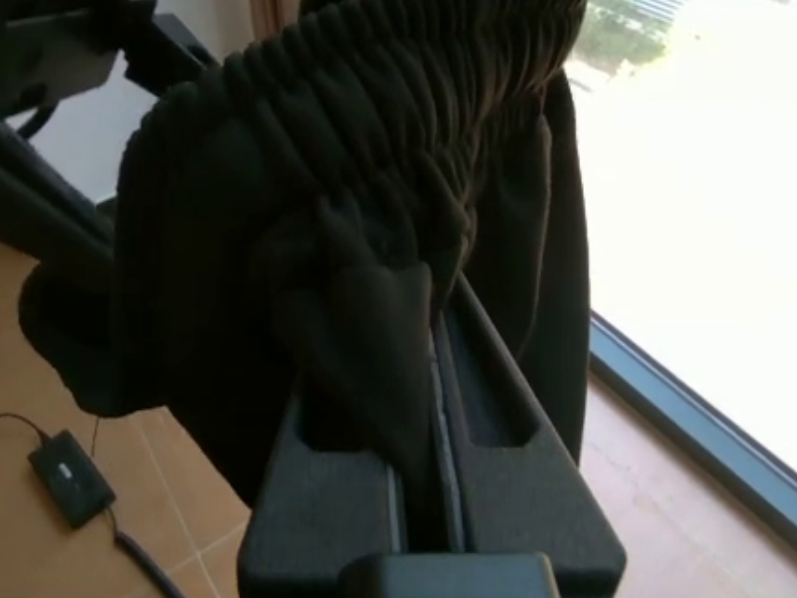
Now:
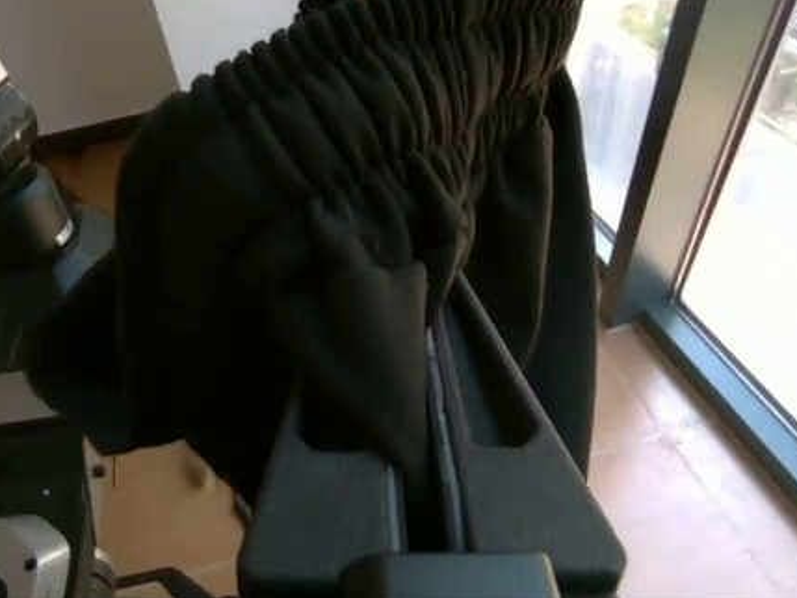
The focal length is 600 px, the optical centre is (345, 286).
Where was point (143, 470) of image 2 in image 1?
[5, 533]
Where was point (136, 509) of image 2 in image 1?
[6, 577]
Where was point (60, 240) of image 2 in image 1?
out of view
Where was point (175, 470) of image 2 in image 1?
[42, 522]
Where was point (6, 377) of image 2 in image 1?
out of view
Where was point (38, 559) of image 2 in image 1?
out of view
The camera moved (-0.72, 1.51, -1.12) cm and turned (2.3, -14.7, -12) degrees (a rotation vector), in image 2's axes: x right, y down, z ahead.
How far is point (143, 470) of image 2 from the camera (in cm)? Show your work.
Same point in image 1: (5, 533)
Lens distortion: small
With the camera's turn undone = (5, 533) rotated by (-2.3, 14.7, 12) degrees = (142, 478)
Shift in y = 478 - 470 = 8 px, too small to triangulate
Depth: about 137.1 cm
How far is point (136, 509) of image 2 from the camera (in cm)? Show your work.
Same point in image 1: (6, 577)
Lens distortion: small
With the camera's turn undone = (6, 577) rotated by (-2.3, 14.7, 12) degrees = (134, 518)
Shift in y = 518 - 509 = 9 px, too small to triangulate
Depth: about 130.7 cm
